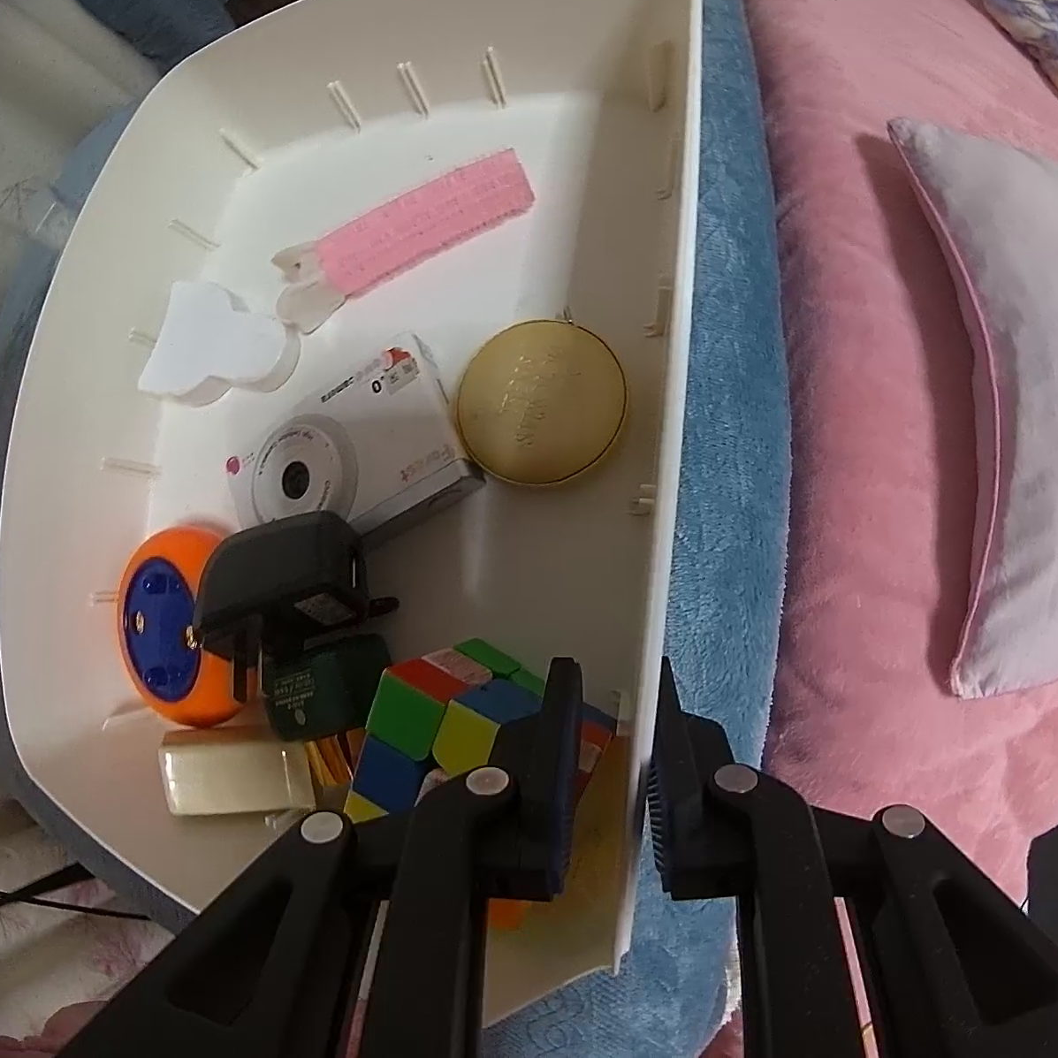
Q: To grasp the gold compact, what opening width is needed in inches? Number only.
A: 2.1
